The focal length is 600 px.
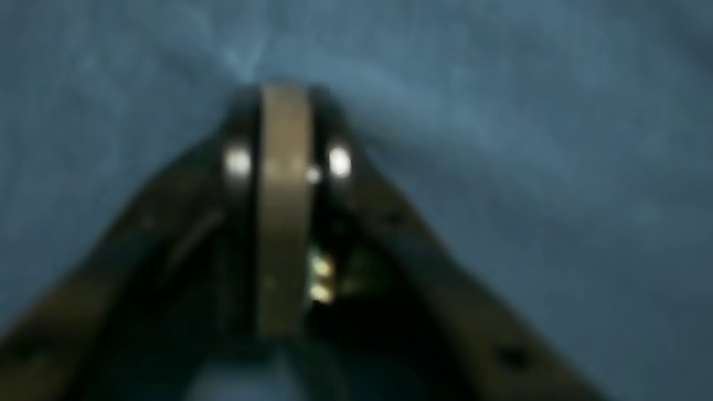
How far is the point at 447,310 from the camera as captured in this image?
0.239 ft

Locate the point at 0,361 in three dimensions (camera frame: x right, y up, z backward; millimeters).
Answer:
(-37, -17, -59)

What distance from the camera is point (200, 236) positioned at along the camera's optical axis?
87mm

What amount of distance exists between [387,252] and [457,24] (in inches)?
2.99

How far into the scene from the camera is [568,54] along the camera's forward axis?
14.2 cm

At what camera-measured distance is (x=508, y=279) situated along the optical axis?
0.136m

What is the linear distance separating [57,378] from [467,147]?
9.9 cm

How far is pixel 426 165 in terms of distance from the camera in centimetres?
13.4

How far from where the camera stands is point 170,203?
0.286 feet

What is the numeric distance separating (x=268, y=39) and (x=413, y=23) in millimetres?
33

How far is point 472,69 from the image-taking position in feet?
0.454

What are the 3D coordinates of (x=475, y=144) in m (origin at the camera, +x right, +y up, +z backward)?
(0.025, 0.012, -0.136)

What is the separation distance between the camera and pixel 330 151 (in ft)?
0.322

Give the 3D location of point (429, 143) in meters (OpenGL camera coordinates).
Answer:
(0.015, 0.013, -0.134)

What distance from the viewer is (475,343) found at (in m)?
0.069
